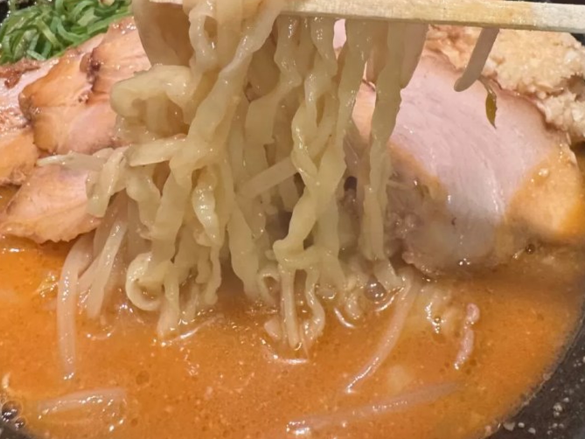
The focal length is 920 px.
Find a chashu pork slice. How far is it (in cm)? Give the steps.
Location: (474, 173)
Edge pixels: (359, 93), (575, 241)
Span in the image = √((575 − 359)² + (241 − 93)²) = 262 px
True span ≈ 7.7 cm
Depth = focal length × true span ÷ span in the image = 920 × 7.7 ÷ 262 = 27.0 cm
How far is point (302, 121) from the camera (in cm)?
22.9
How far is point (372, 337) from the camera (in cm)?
25.2
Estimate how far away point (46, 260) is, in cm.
26.8
